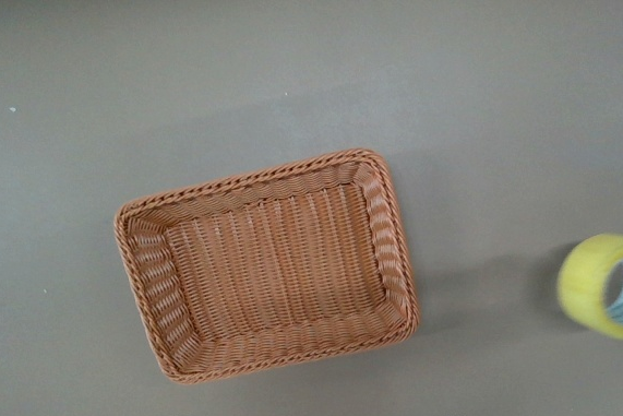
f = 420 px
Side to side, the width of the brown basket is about 24.2 centimetres.
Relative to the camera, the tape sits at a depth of 58.0 centimetres.
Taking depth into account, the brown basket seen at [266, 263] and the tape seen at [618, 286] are 48.5 centimetres apart.
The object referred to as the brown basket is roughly 34.5 centimetres long.
